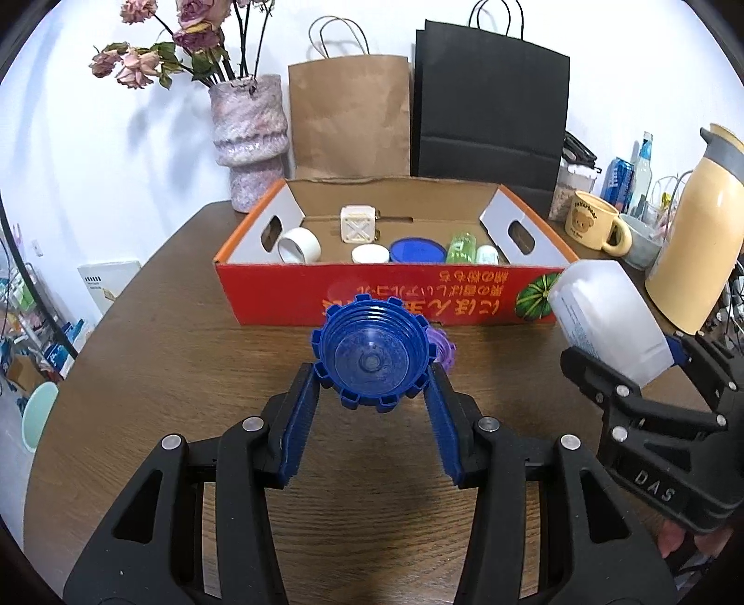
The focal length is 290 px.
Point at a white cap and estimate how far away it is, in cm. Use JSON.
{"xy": [370, 252], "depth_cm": 31.5}
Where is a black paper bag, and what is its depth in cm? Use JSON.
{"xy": [489, 95], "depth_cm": 32.5}
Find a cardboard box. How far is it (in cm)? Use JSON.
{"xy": [267, 292], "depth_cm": 22.3}
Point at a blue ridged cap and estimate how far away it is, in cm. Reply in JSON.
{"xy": [373, 349], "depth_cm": 12.7}
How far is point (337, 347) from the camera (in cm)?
12.5
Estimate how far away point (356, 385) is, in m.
0.12
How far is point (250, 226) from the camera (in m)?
0.27
